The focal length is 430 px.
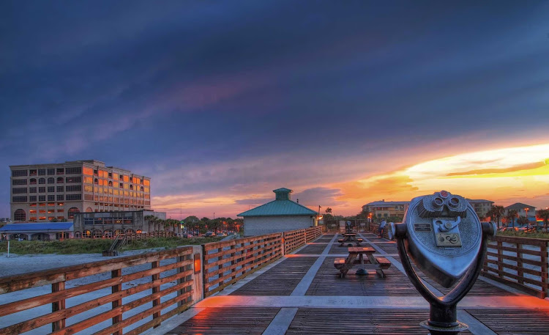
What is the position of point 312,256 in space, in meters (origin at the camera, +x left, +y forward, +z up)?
(-1.59, 17.83, -3.67)

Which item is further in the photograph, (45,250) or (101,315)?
(45,250)

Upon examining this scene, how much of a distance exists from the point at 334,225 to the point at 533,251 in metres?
54.1

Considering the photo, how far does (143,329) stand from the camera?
18.8 ft

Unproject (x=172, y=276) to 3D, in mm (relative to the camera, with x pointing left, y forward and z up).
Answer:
(1573, 6621, -1680)

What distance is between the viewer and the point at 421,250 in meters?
4.73

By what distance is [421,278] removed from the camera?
10766 millimetres

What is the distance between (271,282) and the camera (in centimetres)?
1021

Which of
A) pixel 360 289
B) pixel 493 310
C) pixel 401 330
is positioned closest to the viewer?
pixel 401 330

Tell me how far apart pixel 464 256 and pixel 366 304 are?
10.5 ft

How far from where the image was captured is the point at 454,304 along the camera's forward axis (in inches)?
187

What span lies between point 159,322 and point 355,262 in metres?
7.06

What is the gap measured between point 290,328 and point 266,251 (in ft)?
28.5

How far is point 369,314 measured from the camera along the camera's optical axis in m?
6.74

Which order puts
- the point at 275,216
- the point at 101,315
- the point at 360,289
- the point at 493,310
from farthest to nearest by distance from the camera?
the point at 275,216, the point at 360,289, the point at 493,310, the point at 101,315

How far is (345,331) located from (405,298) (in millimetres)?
2724

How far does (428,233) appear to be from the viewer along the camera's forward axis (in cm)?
482

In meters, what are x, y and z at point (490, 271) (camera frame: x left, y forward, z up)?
(-5.30, 10.52, -2.55)

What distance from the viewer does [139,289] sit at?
5.77 metres

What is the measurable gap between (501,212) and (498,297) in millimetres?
80926

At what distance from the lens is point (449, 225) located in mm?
4773

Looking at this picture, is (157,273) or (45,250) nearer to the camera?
(157,273)

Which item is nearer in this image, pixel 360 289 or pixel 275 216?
pixel 360 289
